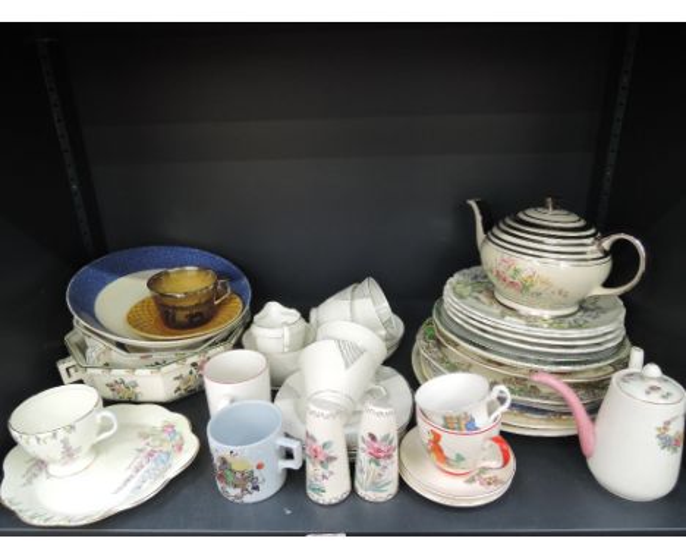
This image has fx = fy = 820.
the chinoiserie pattern dish at [139, 329] real width (cm): 26.6
max dimension of the orange patterned saucer at [161, 332] (cm): 15.2
est. length of the blue-rimmed plate at [129, 286] (cm): 24.7
real length of the white saucer at [381, 378] (cm): 16.2
the blue-rimmed plate at [129, 286] depth from viewpoint (cm): 116.6
the patterned platter at [521, 355] size along longest axis (cm): 22.5
